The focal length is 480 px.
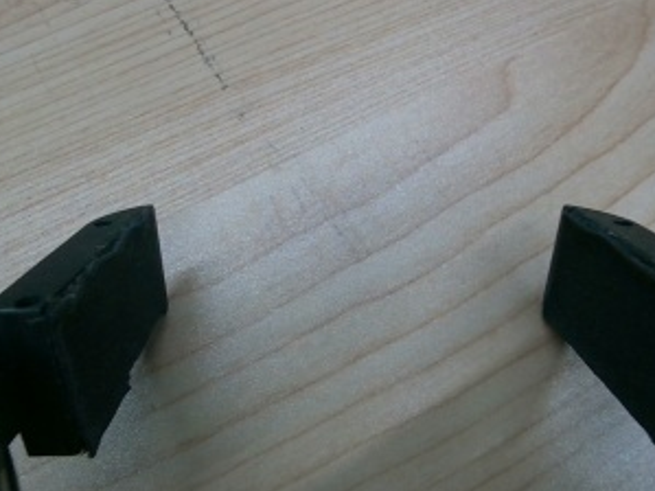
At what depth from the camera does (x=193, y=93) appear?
0.125 metres

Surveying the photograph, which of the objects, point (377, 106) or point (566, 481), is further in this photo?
point (377, 106)

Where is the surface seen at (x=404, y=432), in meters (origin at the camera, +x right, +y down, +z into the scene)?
(0.015, 0.036, 0.091)

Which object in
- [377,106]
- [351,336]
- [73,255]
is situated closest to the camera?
[73,255]

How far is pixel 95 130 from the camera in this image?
0.119m

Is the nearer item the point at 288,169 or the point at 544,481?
the point at 544,481

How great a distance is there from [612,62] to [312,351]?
0.116m

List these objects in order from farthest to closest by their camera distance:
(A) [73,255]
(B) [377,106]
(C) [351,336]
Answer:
(B) [377,106] → (C) [351,336] → (A) [73,255]

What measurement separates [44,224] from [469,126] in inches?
4.16

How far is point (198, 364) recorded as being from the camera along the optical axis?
9.6 cm

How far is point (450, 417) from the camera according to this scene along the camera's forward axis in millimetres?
93

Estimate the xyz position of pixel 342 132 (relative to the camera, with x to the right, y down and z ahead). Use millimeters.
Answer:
(4, -29, 121)

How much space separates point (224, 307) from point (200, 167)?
0.036 m

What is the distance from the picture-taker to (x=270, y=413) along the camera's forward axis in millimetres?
92

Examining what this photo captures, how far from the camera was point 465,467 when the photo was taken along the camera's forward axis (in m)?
0.089

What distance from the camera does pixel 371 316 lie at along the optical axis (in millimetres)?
101

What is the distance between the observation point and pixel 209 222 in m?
0.110

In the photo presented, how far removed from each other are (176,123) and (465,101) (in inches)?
2.97

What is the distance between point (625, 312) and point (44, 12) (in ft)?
0.534

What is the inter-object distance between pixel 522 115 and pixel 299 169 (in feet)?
0.199

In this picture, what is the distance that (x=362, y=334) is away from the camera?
99 mm

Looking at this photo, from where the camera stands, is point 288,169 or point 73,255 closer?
point 73,255

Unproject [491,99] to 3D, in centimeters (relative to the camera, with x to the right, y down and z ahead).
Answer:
(4.4, -3.9, 12.6)
